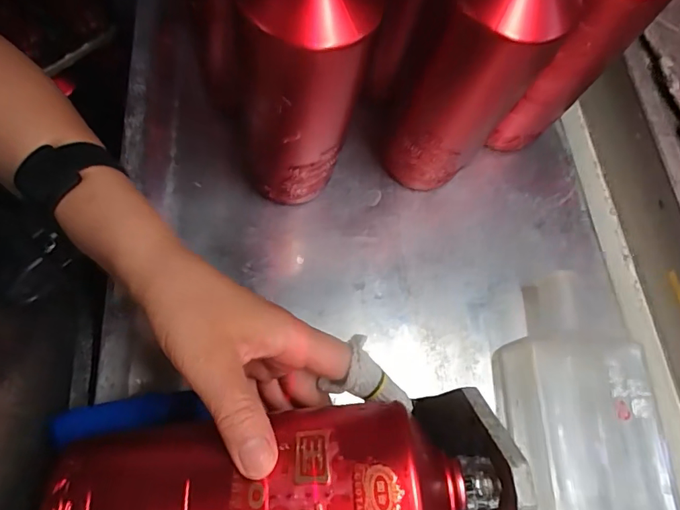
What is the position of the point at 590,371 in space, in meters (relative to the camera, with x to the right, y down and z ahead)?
(0.172, 0.081, 0.338)

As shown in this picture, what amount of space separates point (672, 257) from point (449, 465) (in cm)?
30.2

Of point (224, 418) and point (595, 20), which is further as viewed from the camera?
point (595, 20)

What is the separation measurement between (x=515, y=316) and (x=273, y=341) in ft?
0.767

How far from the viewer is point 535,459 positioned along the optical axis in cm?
32.0

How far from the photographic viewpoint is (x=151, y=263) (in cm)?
23.7

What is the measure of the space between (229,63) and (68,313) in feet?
0.676

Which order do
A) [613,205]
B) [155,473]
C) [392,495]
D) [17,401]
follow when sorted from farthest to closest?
[613,205] → [17,401] → [155,473] → [392,495]

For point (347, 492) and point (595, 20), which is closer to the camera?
point (347, 492)

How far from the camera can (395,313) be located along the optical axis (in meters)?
0.381

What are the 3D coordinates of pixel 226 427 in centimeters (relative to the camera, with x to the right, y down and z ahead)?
(-5.1, 7.6, 20.7)

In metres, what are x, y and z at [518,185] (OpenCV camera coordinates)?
(0.161, -0.064, 0.439)

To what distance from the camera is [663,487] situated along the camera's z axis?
313mm

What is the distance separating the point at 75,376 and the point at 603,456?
36.4 centimetres

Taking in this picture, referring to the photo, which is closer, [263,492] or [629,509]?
[263,492]

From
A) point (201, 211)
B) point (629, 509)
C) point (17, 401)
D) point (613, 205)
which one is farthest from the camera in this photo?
point (613, 205)

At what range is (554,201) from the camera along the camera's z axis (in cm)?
44.0

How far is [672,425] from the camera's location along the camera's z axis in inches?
16.04

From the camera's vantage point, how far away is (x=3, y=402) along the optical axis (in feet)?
0.827

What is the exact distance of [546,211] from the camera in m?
0.435

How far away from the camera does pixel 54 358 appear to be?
29.2 centimetres

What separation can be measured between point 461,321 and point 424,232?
8.0 centimetres

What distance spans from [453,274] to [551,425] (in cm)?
13.2
